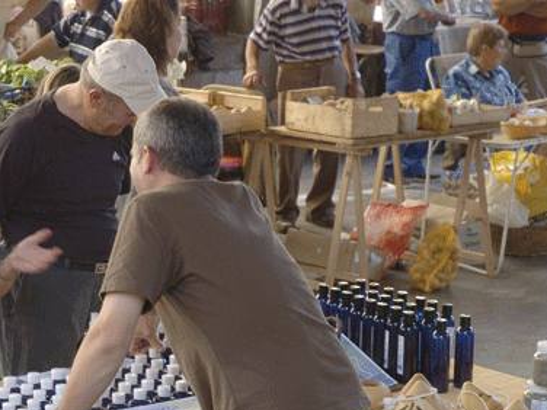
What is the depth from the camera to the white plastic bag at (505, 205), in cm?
870.3
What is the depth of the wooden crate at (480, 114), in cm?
806.2
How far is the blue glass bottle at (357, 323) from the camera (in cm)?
395.9
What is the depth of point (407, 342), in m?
3.852
